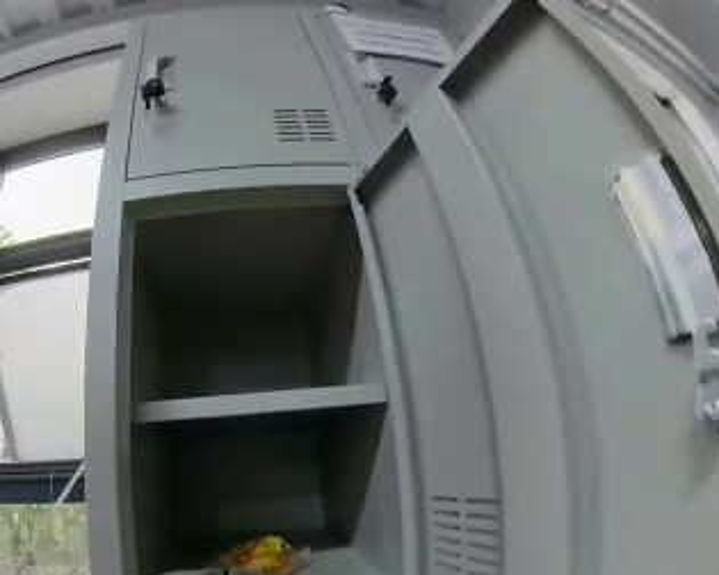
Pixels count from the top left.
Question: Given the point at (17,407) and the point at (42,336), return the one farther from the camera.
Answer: the point at (42,336)

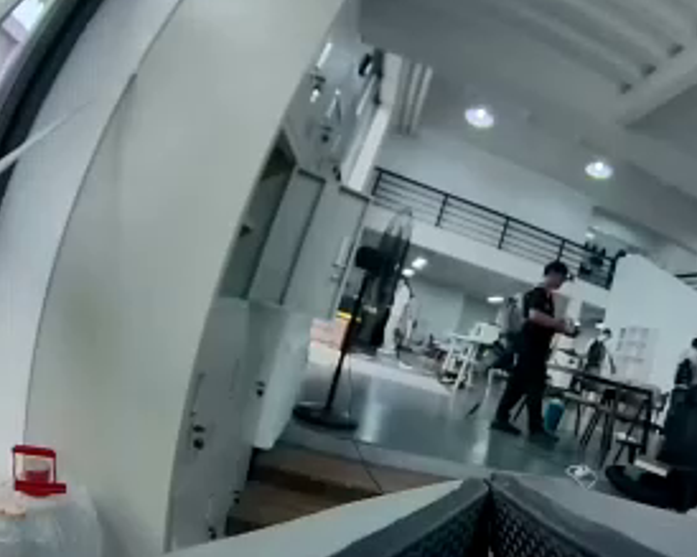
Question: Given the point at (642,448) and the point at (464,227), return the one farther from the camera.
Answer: the point at (464,227)

